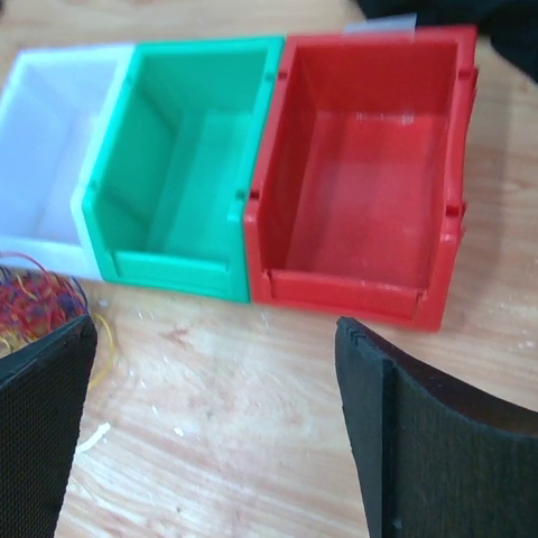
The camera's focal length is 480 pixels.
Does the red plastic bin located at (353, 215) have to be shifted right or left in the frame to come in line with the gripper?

left

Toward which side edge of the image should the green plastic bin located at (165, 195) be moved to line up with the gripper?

right

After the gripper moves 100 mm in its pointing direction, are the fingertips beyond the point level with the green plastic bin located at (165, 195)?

no

